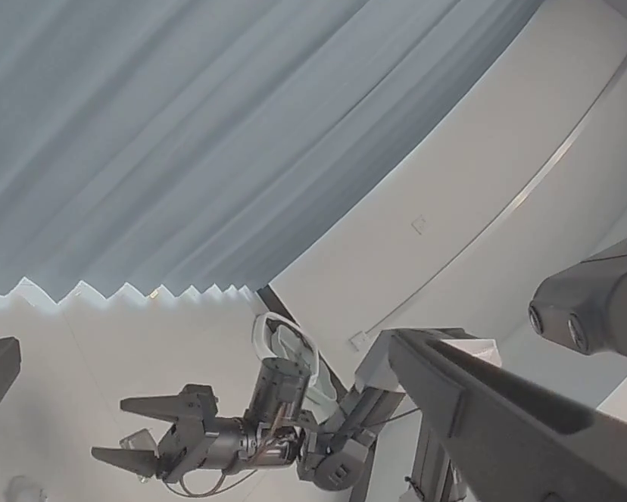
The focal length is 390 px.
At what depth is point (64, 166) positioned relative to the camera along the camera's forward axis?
599 millimetres

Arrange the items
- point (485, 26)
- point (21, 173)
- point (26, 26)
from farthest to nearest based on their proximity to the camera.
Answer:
point (485, 26) > point (21, 173) > point (26, 26)

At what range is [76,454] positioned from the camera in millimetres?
733

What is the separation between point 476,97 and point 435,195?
587 mm

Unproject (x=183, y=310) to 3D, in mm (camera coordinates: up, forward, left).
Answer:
(-247, 1518, 497)

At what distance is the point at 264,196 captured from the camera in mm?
1246

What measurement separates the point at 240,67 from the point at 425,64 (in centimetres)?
85.2

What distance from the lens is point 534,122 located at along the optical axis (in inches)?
79.96

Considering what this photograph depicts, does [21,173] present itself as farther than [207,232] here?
No

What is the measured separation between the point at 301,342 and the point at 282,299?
0.275 metres

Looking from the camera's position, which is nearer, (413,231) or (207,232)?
(207,232)

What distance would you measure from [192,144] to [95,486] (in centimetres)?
78.2

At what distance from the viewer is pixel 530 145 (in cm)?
204.2

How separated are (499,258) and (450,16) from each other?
1.334 meters

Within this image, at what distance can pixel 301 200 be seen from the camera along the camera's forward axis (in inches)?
57.28

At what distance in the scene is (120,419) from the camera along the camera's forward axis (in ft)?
3.011

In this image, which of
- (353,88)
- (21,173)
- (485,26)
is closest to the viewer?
(21,173)

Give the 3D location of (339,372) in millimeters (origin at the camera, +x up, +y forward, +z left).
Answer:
(-667, 2248, -158)

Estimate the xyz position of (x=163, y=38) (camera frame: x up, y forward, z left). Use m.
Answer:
(0.338, 0.531, 0.230)

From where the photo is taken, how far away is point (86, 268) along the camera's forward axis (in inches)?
34.82

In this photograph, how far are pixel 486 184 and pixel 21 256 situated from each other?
6.952 feet

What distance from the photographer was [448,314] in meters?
2.147

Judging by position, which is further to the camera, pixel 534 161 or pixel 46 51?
pixel 534 161
